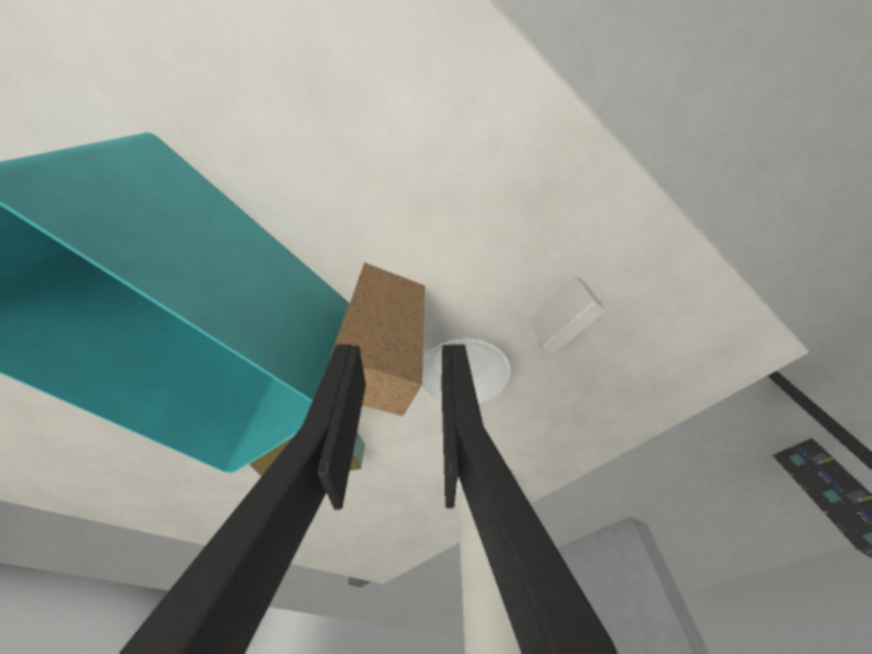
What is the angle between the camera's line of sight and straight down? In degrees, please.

about 37 degrees

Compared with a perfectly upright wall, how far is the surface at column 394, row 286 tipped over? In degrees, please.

about 0 degrees

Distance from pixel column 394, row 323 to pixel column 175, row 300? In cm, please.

about 11.2 cm

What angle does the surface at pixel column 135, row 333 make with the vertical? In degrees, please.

about 0 degrees

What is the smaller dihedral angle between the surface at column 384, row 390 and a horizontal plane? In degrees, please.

about 0 degrees

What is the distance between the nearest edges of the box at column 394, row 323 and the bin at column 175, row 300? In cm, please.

about 1.0 cm

